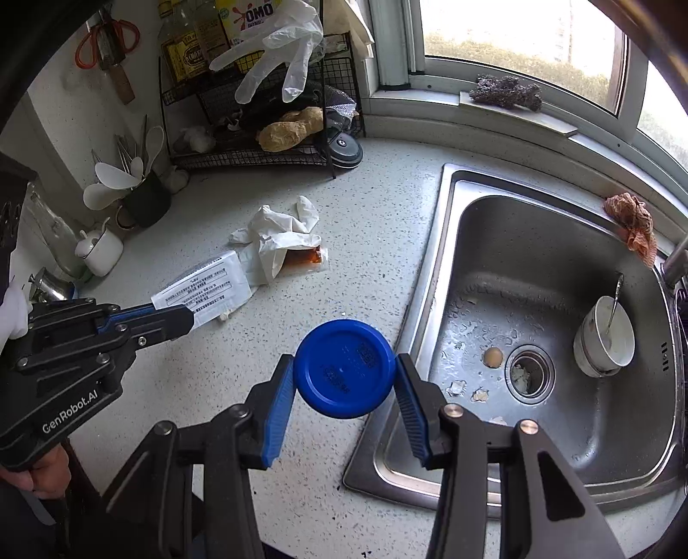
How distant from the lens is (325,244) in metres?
0.285

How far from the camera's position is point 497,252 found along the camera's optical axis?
0.381 meters

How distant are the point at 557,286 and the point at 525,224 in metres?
0.161

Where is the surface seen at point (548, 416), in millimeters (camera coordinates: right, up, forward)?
(332, -200, 300)

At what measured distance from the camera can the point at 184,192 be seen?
1.398 ft

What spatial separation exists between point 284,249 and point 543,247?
38.7 centimetres

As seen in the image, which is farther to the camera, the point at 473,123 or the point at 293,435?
the point at 473,123

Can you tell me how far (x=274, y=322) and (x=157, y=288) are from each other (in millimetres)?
205

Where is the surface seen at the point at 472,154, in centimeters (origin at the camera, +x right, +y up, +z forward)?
(20.8, 22.8, 35.2)

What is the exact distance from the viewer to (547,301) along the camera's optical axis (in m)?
0.393

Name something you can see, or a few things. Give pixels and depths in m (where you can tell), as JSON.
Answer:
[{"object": "steel sink", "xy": [482, 224], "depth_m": 0.335}, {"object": "spoon", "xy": [618, 287]}, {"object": "utensil cup", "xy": [144, 200], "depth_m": 0.351}, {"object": "wire rack", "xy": [258, 129]}, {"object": "round blue lid", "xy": [344, 369], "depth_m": 0.103}, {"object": "white jar", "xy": [101, 250]}]

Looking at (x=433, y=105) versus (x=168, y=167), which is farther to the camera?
(x=168, y=167)

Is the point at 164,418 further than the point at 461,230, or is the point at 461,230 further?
the point at 461,230

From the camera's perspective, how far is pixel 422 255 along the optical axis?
0.848 ft

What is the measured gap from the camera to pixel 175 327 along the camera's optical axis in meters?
0.123

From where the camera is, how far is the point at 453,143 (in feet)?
1.179

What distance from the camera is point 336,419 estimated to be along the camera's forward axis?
18.8 centimetres
